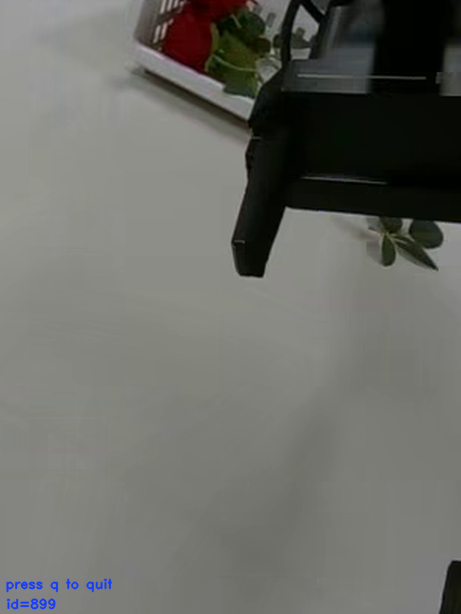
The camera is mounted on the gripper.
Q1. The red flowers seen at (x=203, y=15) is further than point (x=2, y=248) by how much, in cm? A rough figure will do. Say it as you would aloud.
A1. Twenty-nine centimetres

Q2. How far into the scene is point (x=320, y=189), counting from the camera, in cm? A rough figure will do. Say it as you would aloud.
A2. Twenty-four centimetres

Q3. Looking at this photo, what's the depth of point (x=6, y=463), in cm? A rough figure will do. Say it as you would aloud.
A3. Thirty-two centimetres

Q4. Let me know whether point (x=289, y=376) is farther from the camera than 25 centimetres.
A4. Yes

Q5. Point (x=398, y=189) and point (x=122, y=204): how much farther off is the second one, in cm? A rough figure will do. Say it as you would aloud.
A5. Thirty centimetres

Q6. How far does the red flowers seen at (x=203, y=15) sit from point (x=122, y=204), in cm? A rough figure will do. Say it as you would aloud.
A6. Thirty-five centimetres

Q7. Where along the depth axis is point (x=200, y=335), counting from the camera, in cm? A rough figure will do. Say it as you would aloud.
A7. Forty-six centimetres

